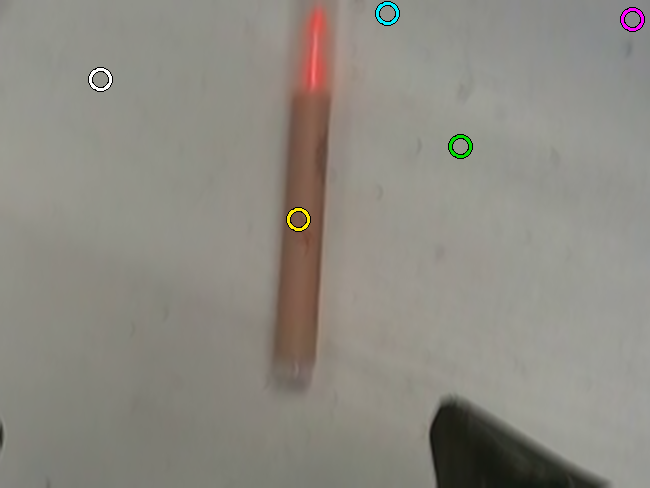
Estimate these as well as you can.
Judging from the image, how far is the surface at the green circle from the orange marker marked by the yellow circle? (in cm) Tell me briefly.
About 5.2 cm apart.

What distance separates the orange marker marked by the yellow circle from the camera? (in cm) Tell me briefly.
Around 22.1 cm.

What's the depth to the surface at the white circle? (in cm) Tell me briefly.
The surface at the white circle sits about 23.9 cm away.

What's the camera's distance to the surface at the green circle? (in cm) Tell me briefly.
Depth: 23.4 cm.

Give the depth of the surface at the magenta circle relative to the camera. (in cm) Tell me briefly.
It's roughly 24.3 cm from the lens.

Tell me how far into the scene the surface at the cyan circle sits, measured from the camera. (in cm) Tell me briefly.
Approximately 24.4 cm.

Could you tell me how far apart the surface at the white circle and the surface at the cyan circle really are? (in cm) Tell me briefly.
8.7 cm

